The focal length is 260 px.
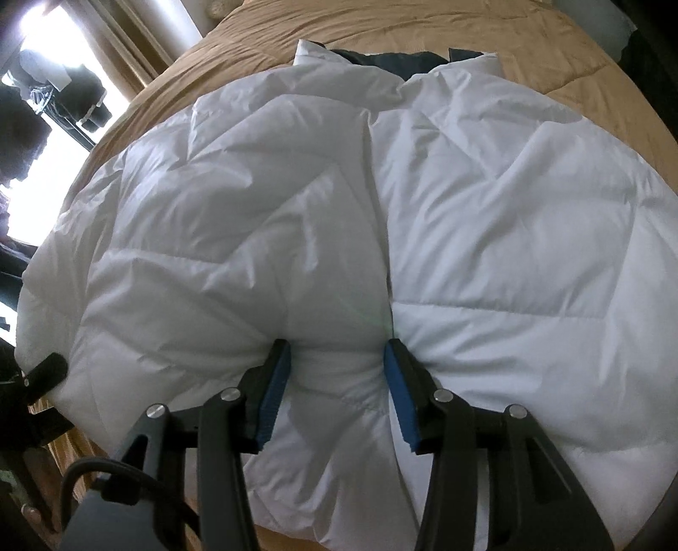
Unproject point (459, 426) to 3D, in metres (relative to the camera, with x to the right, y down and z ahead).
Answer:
(0.037, 0.043, 0.059)

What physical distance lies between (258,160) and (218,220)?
43 millimetres

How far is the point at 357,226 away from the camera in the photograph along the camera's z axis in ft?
0.416

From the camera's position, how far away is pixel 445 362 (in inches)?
3.84

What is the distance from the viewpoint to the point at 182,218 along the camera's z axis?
0.121 meters

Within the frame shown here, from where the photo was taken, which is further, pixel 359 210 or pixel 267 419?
pixel 359 210

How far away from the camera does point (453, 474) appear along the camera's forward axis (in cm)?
4.3

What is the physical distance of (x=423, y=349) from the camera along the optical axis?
0.347ft

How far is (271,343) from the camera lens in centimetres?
11.6

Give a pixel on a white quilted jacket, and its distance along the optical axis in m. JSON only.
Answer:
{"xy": [487, 212], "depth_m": 0.098}

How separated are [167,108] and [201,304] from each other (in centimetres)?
37.9

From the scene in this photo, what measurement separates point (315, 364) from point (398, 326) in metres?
0.042

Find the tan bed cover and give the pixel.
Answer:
(593, 85)

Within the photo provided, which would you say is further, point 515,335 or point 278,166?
point 278,166

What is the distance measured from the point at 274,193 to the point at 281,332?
2.75 inches

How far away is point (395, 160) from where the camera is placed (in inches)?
5.30

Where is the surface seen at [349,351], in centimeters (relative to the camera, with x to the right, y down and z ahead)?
(0.9, 3.4, 11.7)

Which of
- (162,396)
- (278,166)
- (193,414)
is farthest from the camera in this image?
(278,166)

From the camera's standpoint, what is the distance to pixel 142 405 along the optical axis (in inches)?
3.69
